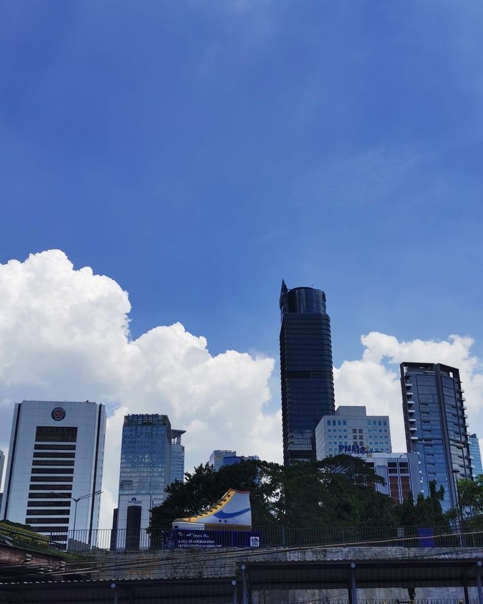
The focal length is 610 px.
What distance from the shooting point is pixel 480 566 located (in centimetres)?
2509

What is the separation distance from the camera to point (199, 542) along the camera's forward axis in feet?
123

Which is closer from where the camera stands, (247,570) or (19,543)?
(247,570)

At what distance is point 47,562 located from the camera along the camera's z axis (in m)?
31.2

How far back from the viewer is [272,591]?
35.4 meters

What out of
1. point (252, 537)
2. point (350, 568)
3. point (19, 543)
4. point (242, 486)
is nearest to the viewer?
point (350, 568)

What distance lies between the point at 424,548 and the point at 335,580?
1291 cm

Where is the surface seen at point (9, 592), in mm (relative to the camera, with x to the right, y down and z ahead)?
(-9999, 12531, 26516)

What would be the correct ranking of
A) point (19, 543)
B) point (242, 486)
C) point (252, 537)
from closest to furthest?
point (19, 543) → point (252, 537) → point (242, 486)

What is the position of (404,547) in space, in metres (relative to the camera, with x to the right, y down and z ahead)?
(10.03, 15.07, 37.72)

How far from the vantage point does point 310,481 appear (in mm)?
75000

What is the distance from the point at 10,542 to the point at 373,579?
1685cm

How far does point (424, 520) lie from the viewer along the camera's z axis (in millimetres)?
64188

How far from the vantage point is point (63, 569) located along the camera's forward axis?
105 ft

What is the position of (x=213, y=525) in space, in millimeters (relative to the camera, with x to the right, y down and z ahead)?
(-1748, 14074, 38750)

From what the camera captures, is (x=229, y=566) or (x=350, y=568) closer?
(x=350, y=568)

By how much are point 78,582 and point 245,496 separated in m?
17.6

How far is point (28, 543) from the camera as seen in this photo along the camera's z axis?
33719mm

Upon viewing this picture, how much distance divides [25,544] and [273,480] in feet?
142

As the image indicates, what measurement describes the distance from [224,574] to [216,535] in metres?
2.35

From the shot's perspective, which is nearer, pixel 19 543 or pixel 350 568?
pixel 350 568

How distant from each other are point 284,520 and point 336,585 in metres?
41.4

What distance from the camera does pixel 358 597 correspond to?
35.4m
